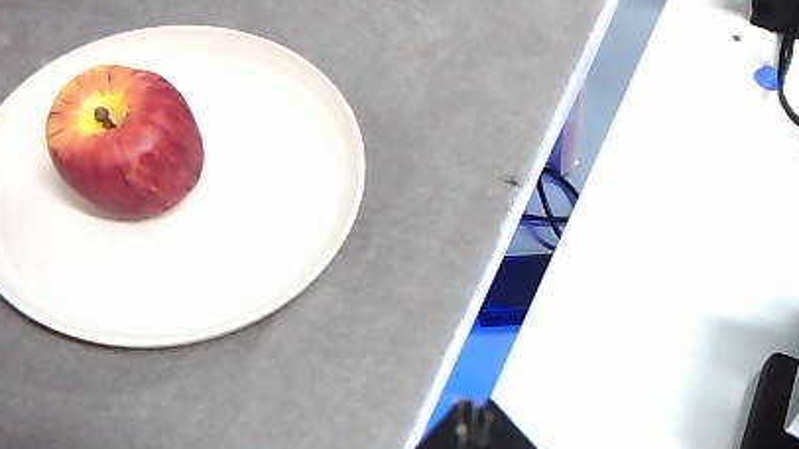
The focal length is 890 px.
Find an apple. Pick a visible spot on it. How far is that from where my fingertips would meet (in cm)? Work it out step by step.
Where the fingertips would meet: pixel (474, 429), depth ≈ 13.3 cm
Apple: pixel (121, 130), depth ≈ 44.3 cm
Ahead = object depth − fingertip depth = 44.3 − 13.3 = 31.0 cm
Right of the fingertips ≈ -17.5 cm
Down from the fingertips ≈ -8.5 cm
Total distance = √(ahead² + right² + down²) = √(31.0² + (-17.5)² + (-8.5)²) = 36.6 cm
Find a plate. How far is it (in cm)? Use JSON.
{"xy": [195, 272], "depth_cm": 46.2}
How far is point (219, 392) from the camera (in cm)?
43.5
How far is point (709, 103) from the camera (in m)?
0.552
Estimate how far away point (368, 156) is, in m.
0.513
